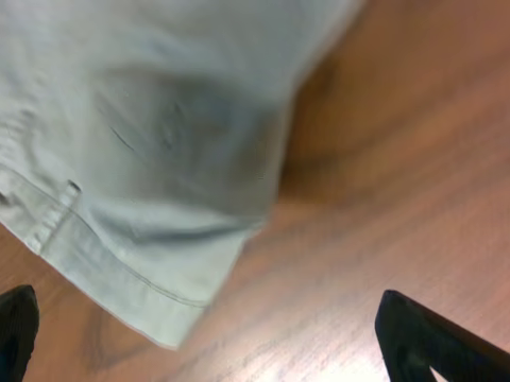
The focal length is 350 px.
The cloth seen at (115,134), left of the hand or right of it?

Left.

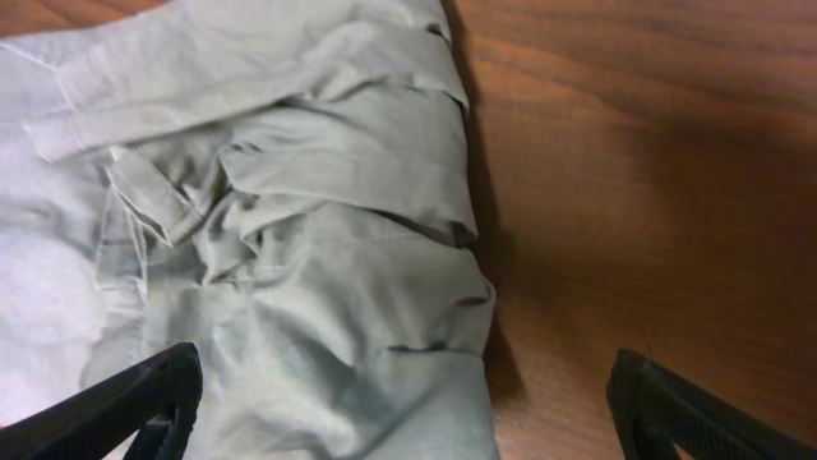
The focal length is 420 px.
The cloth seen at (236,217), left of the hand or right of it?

Left.

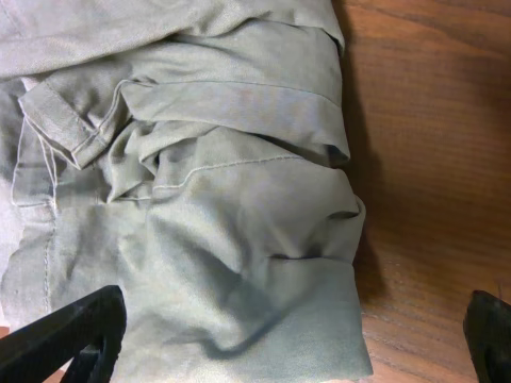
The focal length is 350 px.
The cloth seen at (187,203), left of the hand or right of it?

Left.

